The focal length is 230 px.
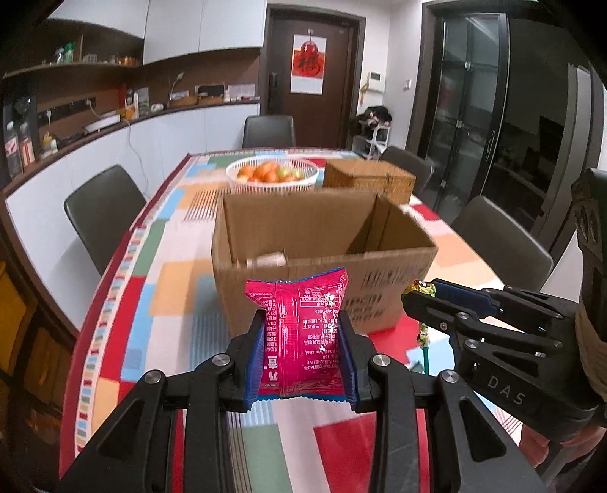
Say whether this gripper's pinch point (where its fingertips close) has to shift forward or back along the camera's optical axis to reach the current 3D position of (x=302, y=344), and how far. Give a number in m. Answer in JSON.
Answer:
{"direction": "back", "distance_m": 0.031}

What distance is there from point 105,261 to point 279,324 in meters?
0.783

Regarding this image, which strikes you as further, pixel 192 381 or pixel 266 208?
pixel 266 208

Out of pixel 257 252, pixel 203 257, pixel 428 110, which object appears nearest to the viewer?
pixel 257 252

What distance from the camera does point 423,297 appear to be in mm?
133

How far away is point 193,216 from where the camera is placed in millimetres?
521

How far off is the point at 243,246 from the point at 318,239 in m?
0.113

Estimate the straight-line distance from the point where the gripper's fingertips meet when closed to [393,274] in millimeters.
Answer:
133

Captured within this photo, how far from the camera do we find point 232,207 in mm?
291

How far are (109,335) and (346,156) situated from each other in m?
1.123

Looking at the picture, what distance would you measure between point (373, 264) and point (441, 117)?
189.1 centimetres

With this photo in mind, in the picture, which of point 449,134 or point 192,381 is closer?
point 192,381

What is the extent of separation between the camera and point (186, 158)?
37.31 inches

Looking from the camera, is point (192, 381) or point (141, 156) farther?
point (141, 156)

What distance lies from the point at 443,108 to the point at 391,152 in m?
1.033

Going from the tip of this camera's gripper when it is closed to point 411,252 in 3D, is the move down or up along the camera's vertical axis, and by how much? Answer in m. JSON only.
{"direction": "up", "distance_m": 0.040}

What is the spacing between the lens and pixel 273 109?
6.512ft

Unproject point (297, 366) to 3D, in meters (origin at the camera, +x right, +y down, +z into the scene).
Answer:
(-0.001, 0.049, 0.097)

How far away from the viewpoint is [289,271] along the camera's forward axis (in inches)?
7.48

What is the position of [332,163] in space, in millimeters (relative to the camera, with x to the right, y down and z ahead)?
(87, -263, 607)

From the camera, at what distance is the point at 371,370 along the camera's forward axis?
0.073 meters

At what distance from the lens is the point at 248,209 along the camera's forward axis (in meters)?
0.298

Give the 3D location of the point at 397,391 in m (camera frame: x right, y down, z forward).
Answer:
(0.030, 0.042, 0.060)

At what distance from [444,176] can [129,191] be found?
1970 millimetres

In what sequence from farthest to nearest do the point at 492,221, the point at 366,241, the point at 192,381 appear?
1. the point at 492,221
2. the point at 366,241
3. the point at 192,381

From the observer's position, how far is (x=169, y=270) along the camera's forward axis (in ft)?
1.230

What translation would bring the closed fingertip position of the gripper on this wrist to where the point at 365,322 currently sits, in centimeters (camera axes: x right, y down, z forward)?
(8.1, 4.5, 14.6)
